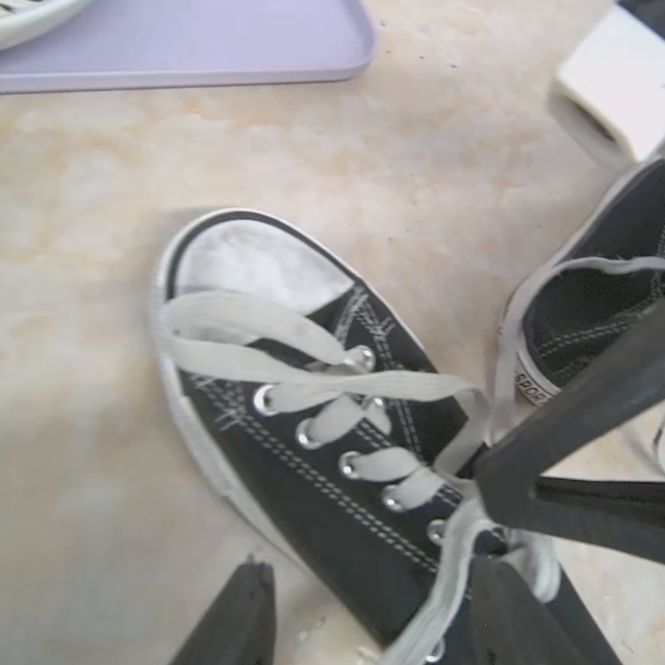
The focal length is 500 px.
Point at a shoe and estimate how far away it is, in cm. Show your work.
Pixel: (330, 432)
Endpoints: (245, 517), (476, 387)
Size in pixels = √((476 − 245)² + (517 − 387)²) = 265 px
Actual size ≈ 8.8 cm
Distance = focal length × actual size ÷ size in pixels = 500 × 8.8 ÷ 265 = 16.6 cm
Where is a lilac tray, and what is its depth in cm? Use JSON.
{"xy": [231, 2], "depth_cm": 27.5}
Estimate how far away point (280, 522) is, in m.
0.148
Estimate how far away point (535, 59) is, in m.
0.356
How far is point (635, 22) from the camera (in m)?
0.114
